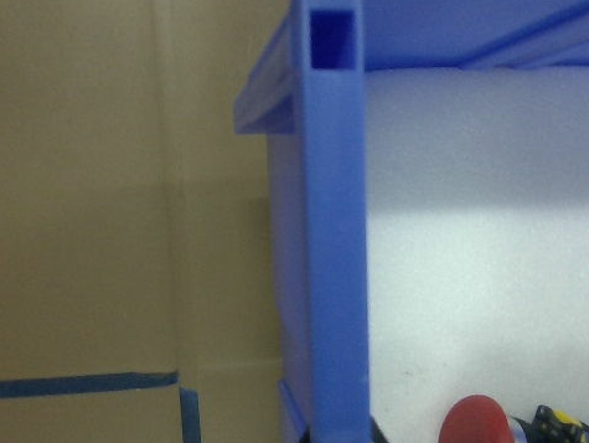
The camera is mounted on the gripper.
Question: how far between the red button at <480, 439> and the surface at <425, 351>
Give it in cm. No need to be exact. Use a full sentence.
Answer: Between the red button at <480, 439> and the surface at <425, 351>, the distance is 5 cm.

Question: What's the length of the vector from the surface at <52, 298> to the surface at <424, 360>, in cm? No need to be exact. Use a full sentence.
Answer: The surface at <52, 298> and the surface at <424, 360> are 20 cm apart.

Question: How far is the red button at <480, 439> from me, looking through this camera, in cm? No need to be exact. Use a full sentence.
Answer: The picture puts the red button at <480, 439> at a depth of 26 cm.

